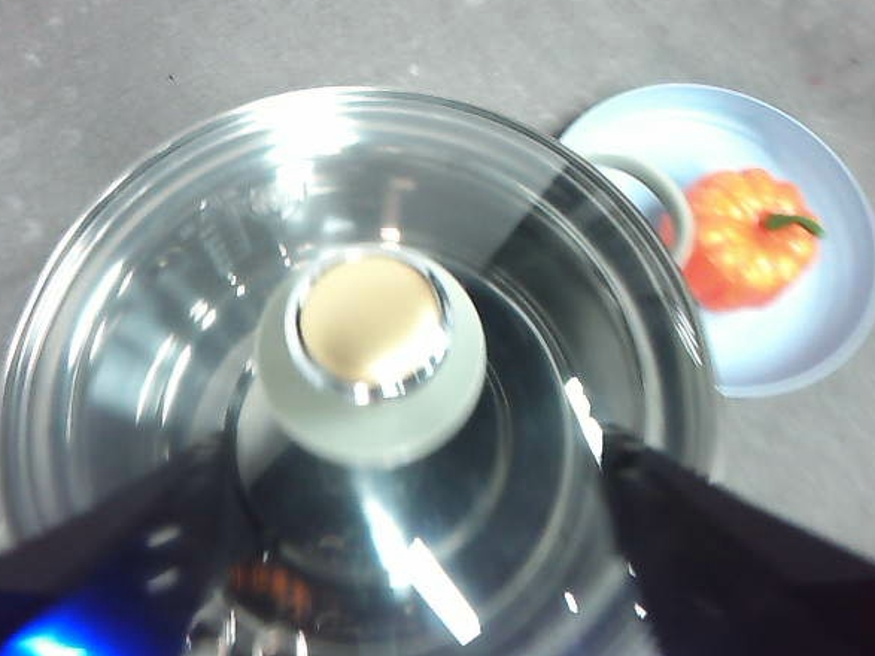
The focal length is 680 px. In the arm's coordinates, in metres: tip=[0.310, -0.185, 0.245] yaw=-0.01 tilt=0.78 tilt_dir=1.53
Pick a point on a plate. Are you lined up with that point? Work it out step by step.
Plate: at (686, 128)
Spot straight below the gripper: (408, 527)
Gap right in the picture ≈ 0.178 m
Gap up in the picture ≈ 0.257 m
Picture right, in the arm's axes = (cos(yaw), sin(yaw)) = (cos(-0.01), sin(-0.01)) = (1.000, -0.010)
Picture up, in the arm's axes = (-sin(yaw), cos(yaw)) = (0.010, 1.000)
Move = gap right × picture right + gap up × picture up = 0.178 × (1.000, -0.010) + 0.257 × (0.010, 1.000) = (0.181, 0.255) m
New position = tip + move = (0.310, -0.185) + (0.181, 0.255) = (0.491, 0.070) m
Length of the move = √(0.181² + 0.255²) = 0.313 m
Lined up (within 0.02 m)? 0.313 ≥ 0.02, so no
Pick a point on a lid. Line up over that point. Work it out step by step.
Lid: at (388, 288)
Spot straight below the gripper: (408, 527)
Gap right in the picture ≈ -0.008 m
Gap up in the picture ≈ 0.052 m
Picture right, in the arm's axes = (cos(yaw), sin(yaw)) = (cos(-0.01), sin(-0.01)) = (1.000, -0.010)
Picture up, in the arm's axes = (-sin(yaw), cos(yaw)) = (0.010, 1.000)
Move = gap right × picture right + gap up × picture up = -0.008 × (1.000, -0.010) + 0.052 × (0.010, 1.000) = (-0.007, 0.052) m
New position = tip + move = (0.310, -0.185) + (-0.007, 0.052) = (0.303, -0.133) m
Length of the move = √((-0.007)² + 0.052²) = 0.052 m
Lined up already (within 0.02 m)? 0.052 ≥ 0.02, so no
